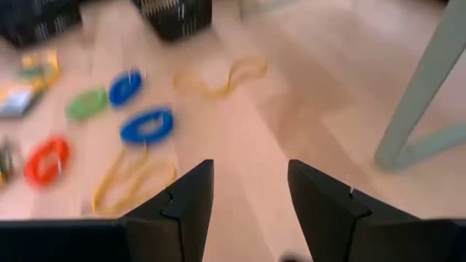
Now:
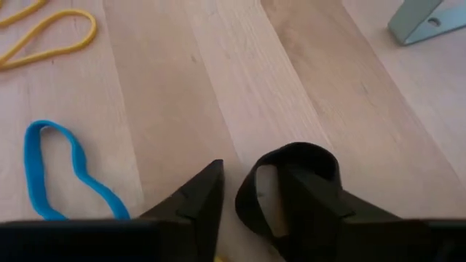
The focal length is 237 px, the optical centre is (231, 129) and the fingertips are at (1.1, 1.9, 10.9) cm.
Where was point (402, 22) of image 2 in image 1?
[383, 154]
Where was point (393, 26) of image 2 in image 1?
[378, 157]
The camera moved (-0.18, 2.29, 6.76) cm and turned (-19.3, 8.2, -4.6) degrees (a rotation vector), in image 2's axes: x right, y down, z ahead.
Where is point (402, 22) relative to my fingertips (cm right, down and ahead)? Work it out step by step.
Same point in image 1: (383, 154)
Lens distortion: small
Corrected for the turn = (383, 154) rotated by (19.3, -8.2, 4.6) degrees = (341, 84)
Disparity in y = 84 - 22 = 62 px
Pixels from centre = 84 - 129 = -45 px
Depth = (focal length * move down - pixels from centre * move ahead) / disparity = (237 * 2.29 - (-45) * 6.76) / 62 = (542.73 - (-304.2)) / 62 = 846.93 / 62 = 13.7 cm
Right of the camera: about 10.0 cm
Down from the camera: about -6.3 cm
Offset = (right, down, depth) - fingertips = (10.0, -6.3, 13.7) - (1.1, 1.9, 10.9) = (8.9, -8.2, 2.8) cm
Between the fingers? no
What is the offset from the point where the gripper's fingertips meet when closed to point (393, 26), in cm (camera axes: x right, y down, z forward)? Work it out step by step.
Same point in image 1: (378, 157)
Lens distortion: small
Corrected for the turn = (378, 157) rotated by (19.3, -8.2, 4.6) degrees = (336, 87)
Disparity in y = 87 - 26 = 61 px
Pixels from centre = 87 - 129 = -42 px
Depth = (focal length * move down - pixels from centre * move ahead) / disparity = (237 * 2.29 - (-42) * 6.76) / 61 = (542.73 - (-283.92)) / 61 = 826.65 / 61 = 13.6 cm
Right of the camera = (x - centre x) * depth / focal length = (393 - 231) * 13.6 / 237 = 9.3 cm
Down from the camera = (y - centre y) * depth / focal length = (26 - 129) * 13.6 / 237 = -5.9 cm
Offset = (right, down, depth) - fingertips = (9.3, -5.9, 13.6) - (1.1, 1.9, 10.9) = (8.2, -7.8, 2.7) cm
Between the fingers? no
